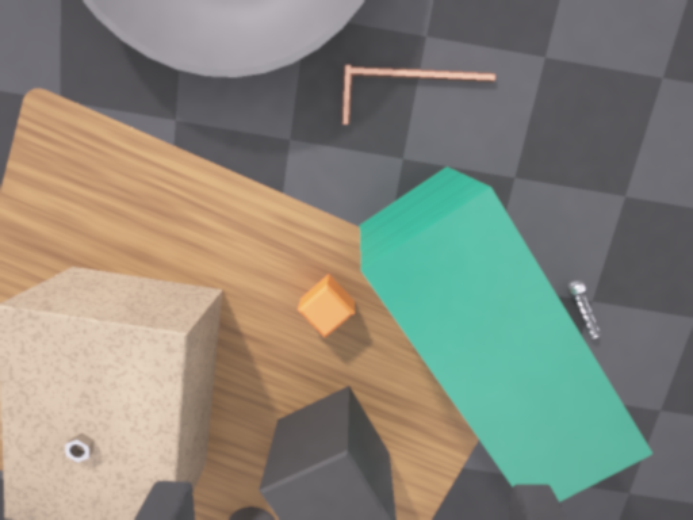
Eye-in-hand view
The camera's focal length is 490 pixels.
The distance from the camera to the spot at column 477, row 317 is 17.2 cm.
A straight line from the cube at pixel column 326, row 306 to the hex key at pixel column 402, row 75 would be 11.2 cm long.
From the viewpoint of this photo, the box at pixel column 104, row 389 is 20.8 cm away.
The camera is separated from the block at pixel column 497, row 335 by 17.3 cm.
The bolt at pixel column 584, row 306 has a depth from the camera of 24.9 cm.
The hex key at pixel column 402, row 75 lies at roughly 22.4 cm from the camera.
